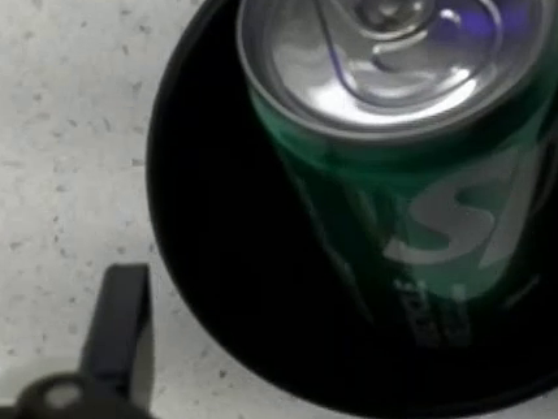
> Locate the can with one point. If something is missing from the image, reply 'n/a'.
(449,208)
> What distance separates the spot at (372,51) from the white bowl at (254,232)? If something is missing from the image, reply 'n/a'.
n/a
